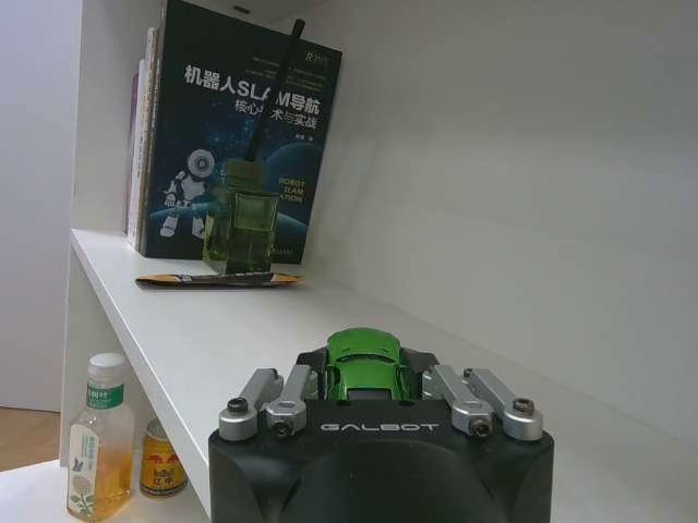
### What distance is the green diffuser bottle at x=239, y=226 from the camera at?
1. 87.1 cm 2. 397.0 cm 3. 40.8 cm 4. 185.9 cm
3. 40.8 cm

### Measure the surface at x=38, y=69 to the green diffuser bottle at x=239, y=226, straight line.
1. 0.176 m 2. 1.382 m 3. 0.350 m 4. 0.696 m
2. 1.382 m

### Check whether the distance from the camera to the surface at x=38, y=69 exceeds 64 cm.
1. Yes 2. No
1. Yes

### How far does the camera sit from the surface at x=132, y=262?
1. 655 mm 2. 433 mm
2. 433 mm

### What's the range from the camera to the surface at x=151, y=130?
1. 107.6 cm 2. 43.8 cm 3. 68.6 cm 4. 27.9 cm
2. 43.8 cm

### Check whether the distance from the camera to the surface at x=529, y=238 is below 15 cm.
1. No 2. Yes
1. No

